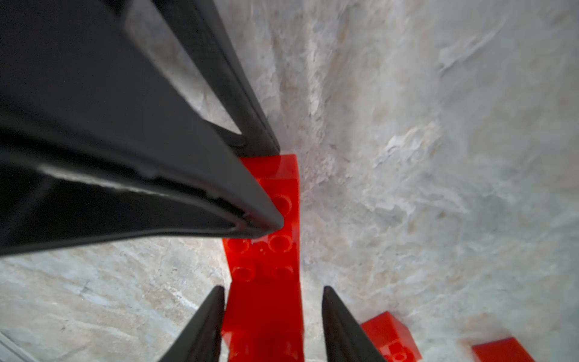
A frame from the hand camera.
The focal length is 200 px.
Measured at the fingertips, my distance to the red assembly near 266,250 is 3.1 cm.
